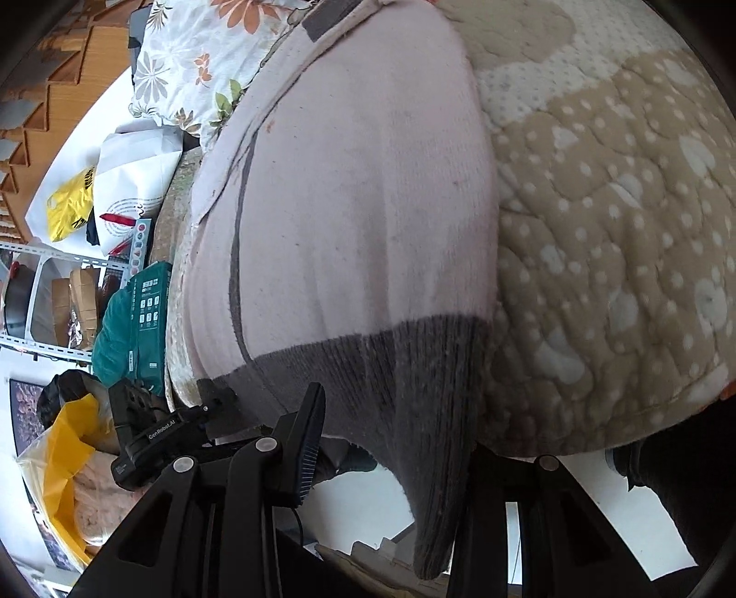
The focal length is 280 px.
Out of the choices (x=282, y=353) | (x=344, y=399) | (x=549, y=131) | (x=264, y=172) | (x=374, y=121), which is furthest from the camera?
(x=264, y=172)

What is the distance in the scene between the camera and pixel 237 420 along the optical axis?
28.2cm

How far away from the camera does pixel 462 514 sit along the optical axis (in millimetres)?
62

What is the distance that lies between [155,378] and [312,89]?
693mm

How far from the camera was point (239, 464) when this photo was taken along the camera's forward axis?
0.067 m

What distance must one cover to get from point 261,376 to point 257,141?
224mm

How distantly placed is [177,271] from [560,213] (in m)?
0.671

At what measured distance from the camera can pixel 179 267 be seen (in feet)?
1.726

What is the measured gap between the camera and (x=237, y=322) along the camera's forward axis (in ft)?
0.702

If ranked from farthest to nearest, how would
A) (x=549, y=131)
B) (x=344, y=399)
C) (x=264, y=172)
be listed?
(x=264, y=172) → (x=344, y=399) → (x=549, y=131)

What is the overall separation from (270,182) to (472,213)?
161 mm

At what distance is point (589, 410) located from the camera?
61mm

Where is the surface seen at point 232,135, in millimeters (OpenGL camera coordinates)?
(-154, 211, -255)

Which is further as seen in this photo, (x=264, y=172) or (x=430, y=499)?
(x=264, y=172)

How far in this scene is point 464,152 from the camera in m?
0.072

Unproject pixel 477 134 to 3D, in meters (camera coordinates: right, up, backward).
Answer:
(0.035, 0.057, -0.069)

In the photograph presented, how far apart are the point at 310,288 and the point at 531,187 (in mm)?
106

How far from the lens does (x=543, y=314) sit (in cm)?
6.9

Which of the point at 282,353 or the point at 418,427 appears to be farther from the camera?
the point at 282,353

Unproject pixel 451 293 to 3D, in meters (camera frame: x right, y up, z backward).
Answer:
(0.025, 0.006, -0.077)

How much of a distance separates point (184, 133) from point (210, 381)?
0.850 metres

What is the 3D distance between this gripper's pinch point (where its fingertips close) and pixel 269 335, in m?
0.081

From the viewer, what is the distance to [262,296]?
176 mm

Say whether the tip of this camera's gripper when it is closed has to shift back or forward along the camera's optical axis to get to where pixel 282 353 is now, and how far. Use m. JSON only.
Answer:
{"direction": "forward", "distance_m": 0.039}

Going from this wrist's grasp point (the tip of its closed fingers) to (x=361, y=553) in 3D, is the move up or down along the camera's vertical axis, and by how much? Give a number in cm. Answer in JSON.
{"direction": "down", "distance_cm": 23.7}

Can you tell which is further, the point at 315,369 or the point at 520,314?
the point at 315,369

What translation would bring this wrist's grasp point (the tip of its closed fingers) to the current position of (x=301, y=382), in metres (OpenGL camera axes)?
(-0.038, -0.002, -0.032)
